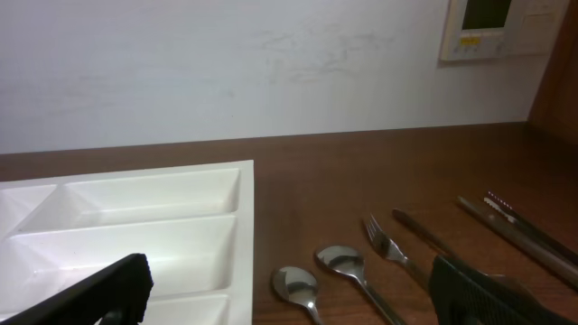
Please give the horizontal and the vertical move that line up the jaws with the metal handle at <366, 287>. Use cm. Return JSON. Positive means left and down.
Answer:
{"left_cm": -7.7, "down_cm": 15.8}
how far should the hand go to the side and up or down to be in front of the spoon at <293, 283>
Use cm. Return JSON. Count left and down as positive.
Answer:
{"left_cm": -0.7, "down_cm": 16.2}
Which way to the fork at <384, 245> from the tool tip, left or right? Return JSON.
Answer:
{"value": "right"}
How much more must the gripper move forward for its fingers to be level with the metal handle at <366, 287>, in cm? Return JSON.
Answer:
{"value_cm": 13.6}
